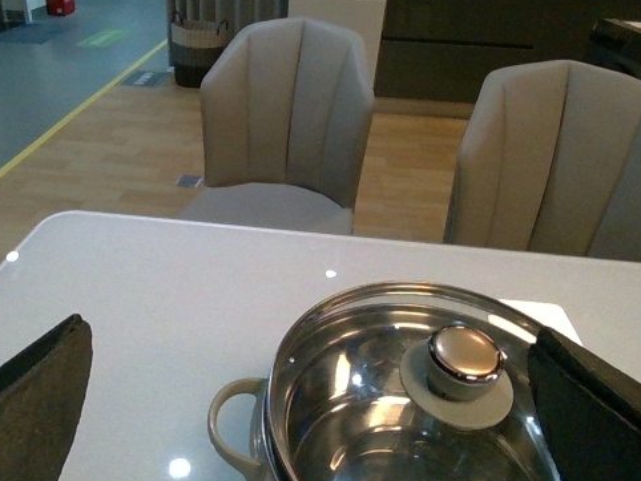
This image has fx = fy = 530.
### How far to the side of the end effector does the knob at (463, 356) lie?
right: 12 cm

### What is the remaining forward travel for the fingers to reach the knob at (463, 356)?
16 cm

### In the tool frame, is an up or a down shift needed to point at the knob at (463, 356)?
down

